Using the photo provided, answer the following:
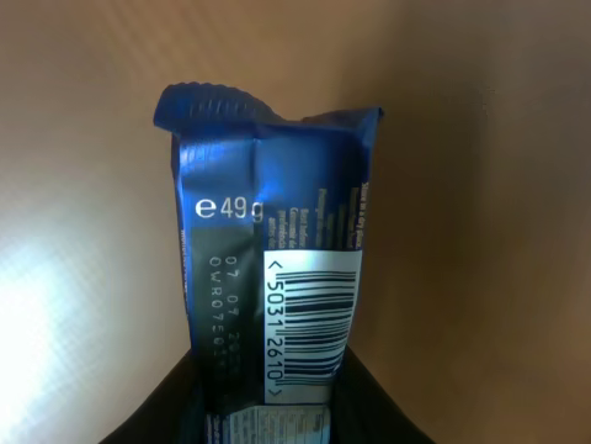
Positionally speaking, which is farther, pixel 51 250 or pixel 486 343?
pixel 486 343

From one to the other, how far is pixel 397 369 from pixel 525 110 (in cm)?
17.9

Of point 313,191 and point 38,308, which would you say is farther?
point 38,308

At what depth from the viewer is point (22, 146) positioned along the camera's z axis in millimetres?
192

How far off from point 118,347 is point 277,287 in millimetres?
170

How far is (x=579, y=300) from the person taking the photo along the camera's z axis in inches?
10.77

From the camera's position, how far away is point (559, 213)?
268 mm

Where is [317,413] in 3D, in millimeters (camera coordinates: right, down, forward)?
(4, 38, 80)

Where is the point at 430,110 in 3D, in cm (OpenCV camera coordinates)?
(8.0, -6.6, 24.4)

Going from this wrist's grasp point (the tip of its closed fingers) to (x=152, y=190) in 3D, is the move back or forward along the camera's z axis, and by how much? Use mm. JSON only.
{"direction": "forward", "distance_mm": 113}

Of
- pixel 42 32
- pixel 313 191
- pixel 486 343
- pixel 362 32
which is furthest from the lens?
pixel 486 343

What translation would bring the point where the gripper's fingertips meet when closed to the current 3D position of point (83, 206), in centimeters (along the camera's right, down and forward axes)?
(-10.3, -4.2, 10.5)

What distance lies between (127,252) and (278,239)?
16.0 centimetres

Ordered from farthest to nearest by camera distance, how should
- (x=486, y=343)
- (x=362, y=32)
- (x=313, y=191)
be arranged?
(x=486, y=343), (x=362, y=32), (x=313, y=191)

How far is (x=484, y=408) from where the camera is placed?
25.9 centimetres

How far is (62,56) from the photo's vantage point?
19.5 cm

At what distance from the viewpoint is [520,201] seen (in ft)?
0.855

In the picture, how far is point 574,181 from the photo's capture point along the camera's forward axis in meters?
0.269

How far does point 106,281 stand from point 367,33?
7.90 inches

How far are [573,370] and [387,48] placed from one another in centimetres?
24.0

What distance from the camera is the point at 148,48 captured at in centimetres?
20.5

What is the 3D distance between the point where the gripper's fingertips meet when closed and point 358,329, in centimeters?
15.2

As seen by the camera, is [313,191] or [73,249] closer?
[313,191]

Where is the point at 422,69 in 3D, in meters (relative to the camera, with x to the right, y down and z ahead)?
(0.075, -0.090, 0.242)

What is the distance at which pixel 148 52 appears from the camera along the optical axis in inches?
8.07

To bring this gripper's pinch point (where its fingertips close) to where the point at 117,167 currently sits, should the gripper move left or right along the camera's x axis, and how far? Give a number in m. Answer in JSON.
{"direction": "left", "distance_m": 0.086}

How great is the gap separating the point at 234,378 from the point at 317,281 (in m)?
0.026
